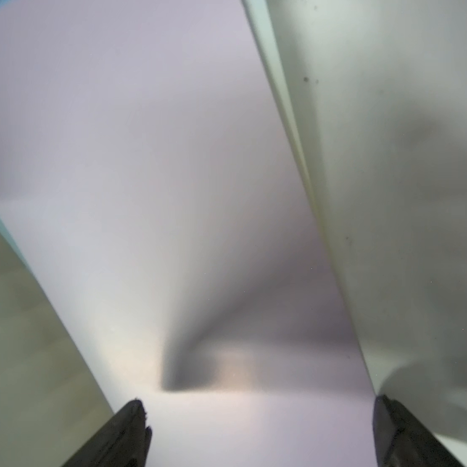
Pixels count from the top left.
(1) How much does the wrist need to advance for the fingertips to be even with the lilac sheet at (131, 164)? Measure in millimetres.
Solution: Approx. 23 mm
(2) Shift the hand to face the lilac sheet at (131, 164): how much over and up or down? Measure in millimetres.
Solution: 39 mm to the left, then 71 mm up
